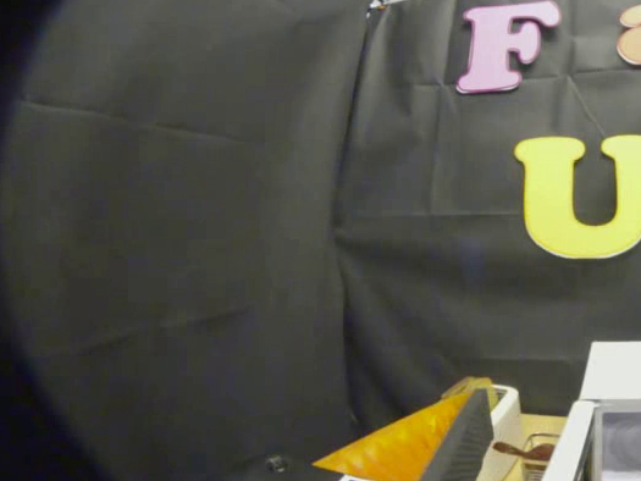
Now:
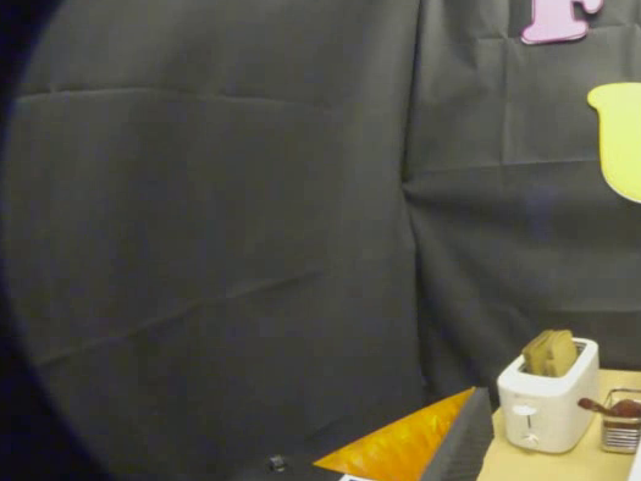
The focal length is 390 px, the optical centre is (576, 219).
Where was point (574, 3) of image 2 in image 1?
[510, 52]
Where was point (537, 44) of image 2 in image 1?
[471, 94]
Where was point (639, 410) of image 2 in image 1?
[550, 455]
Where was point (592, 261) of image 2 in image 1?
[514, 311]
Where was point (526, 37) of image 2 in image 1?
[461, 86]
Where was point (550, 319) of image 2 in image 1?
[473, 365]
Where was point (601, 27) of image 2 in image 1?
[534, 78]
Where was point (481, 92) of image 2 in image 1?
[413, 140]
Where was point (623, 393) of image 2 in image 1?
[542, 438]
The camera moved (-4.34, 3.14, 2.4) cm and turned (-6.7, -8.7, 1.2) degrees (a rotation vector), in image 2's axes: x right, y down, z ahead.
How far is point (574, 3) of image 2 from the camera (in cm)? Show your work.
Match in image 1: (510, 52)
Lens distortion: too large to triangulate
Depth ≈ 93.4 cm
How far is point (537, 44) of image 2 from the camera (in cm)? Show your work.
Match in image 1: (471, 94)
Lens distortion: too large to triangulate
Depth ≈ 95.2 cm
